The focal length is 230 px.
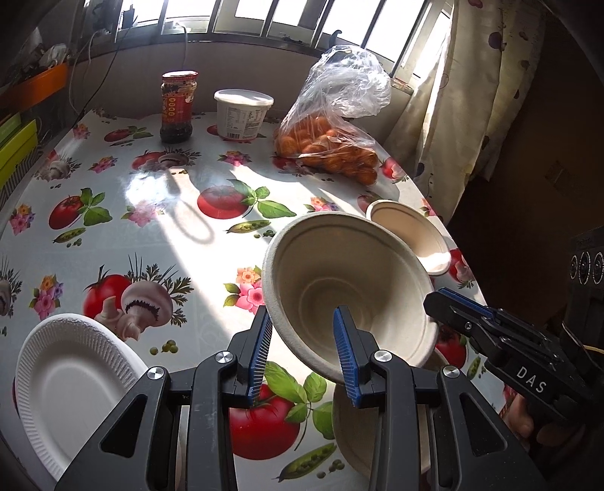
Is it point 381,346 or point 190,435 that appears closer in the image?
point 190,435

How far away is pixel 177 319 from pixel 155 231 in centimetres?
11.2

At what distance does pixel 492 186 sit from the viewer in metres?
0.71

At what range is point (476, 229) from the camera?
0.81m

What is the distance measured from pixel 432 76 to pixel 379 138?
30.4 centimetres

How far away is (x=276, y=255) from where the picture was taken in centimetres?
13.8

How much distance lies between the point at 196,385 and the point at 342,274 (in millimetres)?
147

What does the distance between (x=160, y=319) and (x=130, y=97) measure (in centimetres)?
59.9

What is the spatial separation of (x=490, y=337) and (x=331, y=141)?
0.39 m

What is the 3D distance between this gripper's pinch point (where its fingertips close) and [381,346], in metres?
0.08

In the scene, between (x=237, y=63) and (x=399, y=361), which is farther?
(x=237, y=63)

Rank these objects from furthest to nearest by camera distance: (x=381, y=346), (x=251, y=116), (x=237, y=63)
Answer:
(x=237, y=63) → (x=251, y=116) → (x=381, y=346)

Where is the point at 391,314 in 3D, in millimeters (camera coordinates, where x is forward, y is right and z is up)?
(172, 73, -49)

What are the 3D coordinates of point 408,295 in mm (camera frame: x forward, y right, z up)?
(169, 86, -33)

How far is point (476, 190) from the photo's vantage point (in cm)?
78.3

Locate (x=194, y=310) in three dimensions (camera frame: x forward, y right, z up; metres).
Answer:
(0.191, -0.096, -0.051)

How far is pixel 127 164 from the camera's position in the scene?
0.28 meters

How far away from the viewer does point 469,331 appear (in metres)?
0.11

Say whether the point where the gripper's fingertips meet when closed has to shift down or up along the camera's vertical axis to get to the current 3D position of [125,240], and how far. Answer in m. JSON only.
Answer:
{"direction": "up", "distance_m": 0.050}

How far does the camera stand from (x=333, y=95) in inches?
13.31

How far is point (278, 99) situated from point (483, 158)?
833mm

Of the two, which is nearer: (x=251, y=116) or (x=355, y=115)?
(x=355, y=115)

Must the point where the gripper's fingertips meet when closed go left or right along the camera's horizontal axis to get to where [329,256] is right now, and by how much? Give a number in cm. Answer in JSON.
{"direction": "right", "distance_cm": 2.3}

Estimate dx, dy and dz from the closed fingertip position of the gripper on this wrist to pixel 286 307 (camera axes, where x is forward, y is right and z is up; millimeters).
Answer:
(19, -9, -1)

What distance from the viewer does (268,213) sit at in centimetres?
29.6

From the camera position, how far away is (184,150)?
0.35 m

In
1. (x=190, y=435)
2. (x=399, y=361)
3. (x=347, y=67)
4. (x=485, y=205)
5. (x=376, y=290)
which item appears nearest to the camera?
(x=190, y=435)
